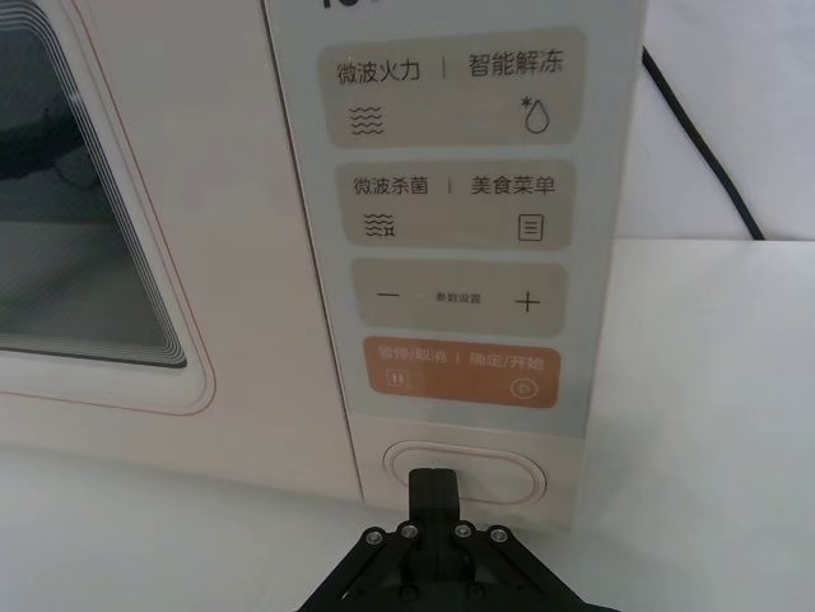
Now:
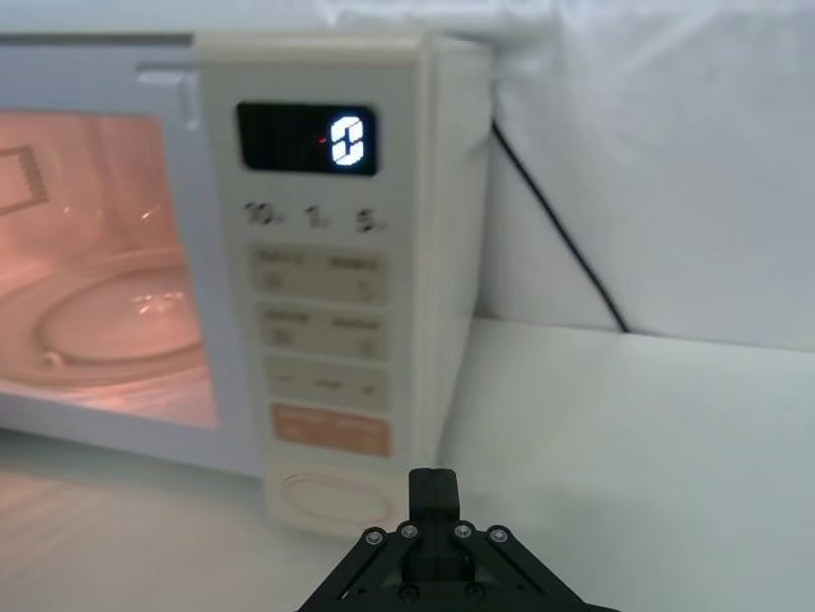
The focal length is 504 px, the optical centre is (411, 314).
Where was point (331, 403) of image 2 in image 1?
[463, 329]
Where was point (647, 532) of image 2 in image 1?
out of view
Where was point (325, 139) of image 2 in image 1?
out of view
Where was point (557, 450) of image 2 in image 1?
[721, 387]
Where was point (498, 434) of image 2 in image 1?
[635, 371]
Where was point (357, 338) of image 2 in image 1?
[514, 211]
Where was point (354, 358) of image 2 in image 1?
[507, 249]
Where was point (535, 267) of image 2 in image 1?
[642, 166]
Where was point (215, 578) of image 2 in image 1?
[302, 584]
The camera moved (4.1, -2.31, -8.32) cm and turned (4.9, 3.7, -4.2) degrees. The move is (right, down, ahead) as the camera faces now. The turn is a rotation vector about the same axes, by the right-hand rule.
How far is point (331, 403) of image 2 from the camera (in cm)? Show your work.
Same point in image 1: (463, 329)
Lens distortion: small
Corrected for the turn = (463, 329) rotated by (-4.9, -3.7, 4.2) degrees = (428, 375)
Shift in x = 428 - 331 = 97 px
Pixels from centre = 428 - 411 = 17 px
Depth = (focal length * move right - pixels from centre * move ahead) / shift = (504 * 4.1 - 17 * (-8.32)) / 97 = (2066.4 - (-141.44)) / 97 = 2207.84 / 97 = 22.8 cm
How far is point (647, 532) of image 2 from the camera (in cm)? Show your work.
Same point in image 1: out of view, so can't triangulate
Estimated depth ~ 29.3 cm
